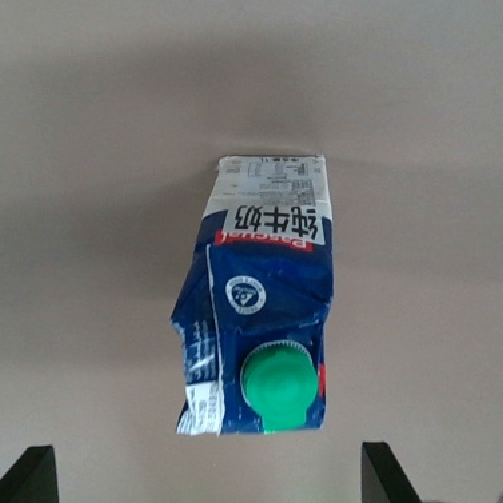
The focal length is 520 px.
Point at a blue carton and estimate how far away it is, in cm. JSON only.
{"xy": [250, 311], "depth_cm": 21.5}
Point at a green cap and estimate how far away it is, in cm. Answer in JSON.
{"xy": [276, 374], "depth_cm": 21.2}
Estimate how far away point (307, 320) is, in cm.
21.4
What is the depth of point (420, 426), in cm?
48.3
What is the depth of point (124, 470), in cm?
54.6
